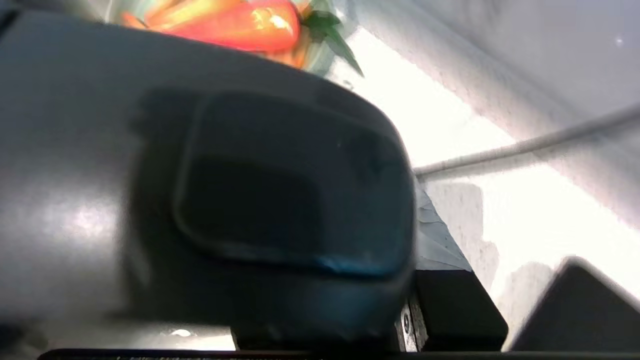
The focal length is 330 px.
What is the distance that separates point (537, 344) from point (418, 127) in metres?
0.196

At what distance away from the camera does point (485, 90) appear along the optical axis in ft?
0.941

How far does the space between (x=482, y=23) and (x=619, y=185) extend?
0.176 m

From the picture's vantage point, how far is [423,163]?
28.4cm

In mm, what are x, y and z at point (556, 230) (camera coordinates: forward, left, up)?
(267, -197, -39)

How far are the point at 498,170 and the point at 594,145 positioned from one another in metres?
0.074

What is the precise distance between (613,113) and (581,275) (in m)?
0.129

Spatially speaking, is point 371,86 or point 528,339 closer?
point 528,339

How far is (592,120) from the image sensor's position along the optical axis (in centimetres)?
25.4

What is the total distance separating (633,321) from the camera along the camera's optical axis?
0.247 m

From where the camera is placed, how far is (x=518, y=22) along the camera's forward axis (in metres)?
0.238

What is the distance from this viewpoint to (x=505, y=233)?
267 millimetres

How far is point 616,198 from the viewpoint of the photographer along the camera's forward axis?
270mm

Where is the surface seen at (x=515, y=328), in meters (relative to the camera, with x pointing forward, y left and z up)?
(0.247, -0.150, -0.111)

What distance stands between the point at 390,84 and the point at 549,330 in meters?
0.242

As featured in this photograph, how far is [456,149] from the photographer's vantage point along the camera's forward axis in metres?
0.287

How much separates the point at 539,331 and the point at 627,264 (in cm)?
9.5

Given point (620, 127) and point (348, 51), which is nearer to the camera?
point (620, 127)

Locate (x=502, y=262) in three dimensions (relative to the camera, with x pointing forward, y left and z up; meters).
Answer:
(0.261, -0.148, -0.064)

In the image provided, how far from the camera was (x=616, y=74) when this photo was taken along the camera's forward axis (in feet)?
0.727

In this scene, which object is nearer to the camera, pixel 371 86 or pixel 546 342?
pixel 546 342
